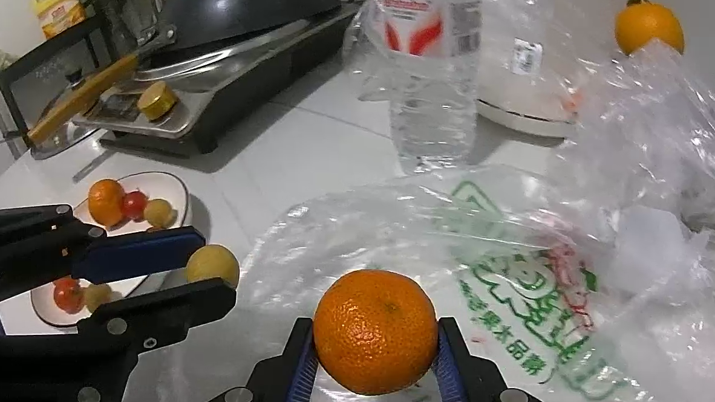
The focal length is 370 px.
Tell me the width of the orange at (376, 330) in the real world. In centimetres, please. Approx. 3.7 centimetres
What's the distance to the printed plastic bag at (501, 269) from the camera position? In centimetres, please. Approx. 23.1 centimetres
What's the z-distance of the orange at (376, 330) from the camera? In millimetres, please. Approx. 100 millimetres
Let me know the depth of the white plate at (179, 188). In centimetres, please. Approx. 28.7 centimetres
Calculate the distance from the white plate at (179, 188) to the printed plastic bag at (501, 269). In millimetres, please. Approx. 262 millimetres
